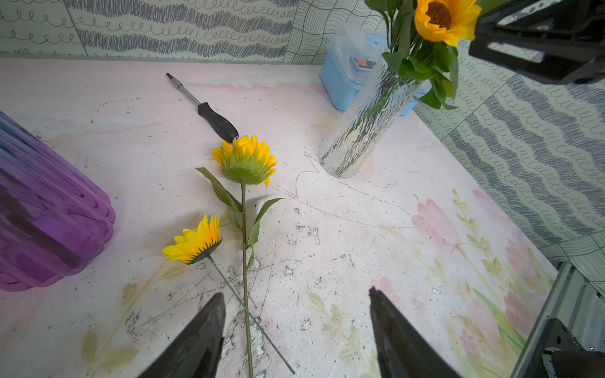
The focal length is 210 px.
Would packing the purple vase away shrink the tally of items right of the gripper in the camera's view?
no

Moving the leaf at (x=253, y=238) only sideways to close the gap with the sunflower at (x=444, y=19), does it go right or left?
right

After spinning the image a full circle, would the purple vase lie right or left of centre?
left

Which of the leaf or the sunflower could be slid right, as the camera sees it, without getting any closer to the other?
the sunflower

